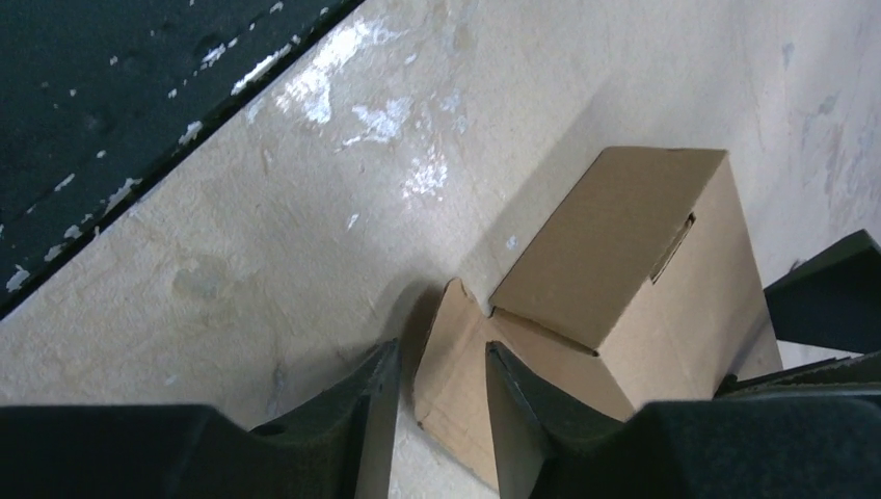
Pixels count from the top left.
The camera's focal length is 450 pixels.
Q1. How far is the plain brown corrugated cardboard box at pixel (629, 298) in front of your fingers, counting only the direction they point?
A1. roughly 0.5cm

Q2. Is the plain brown corrugated cardboard box at pixel (629, 298) on the gripper's line, within 4.8cm? Answer yes or no.
A2. no

